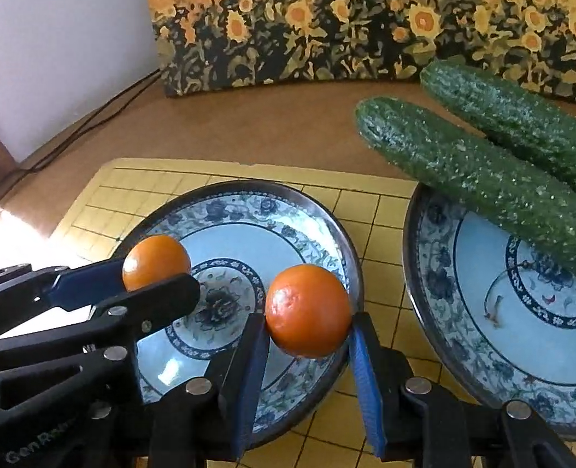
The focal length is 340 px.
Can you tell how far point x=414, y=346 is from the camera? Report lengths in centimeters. 13.3 centimeters.
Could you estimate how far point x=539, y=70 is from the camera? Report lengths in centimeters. 20.9 centimeters.
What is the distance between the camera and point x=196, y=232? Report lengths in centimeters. 19.6 centimeters.
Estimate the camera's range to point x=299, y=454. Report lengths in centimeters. 11.7 centimeters.
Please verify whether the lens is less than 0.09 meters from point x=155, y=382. No.
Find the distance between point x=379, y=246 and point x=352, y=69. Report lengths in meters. 0.186 meters.
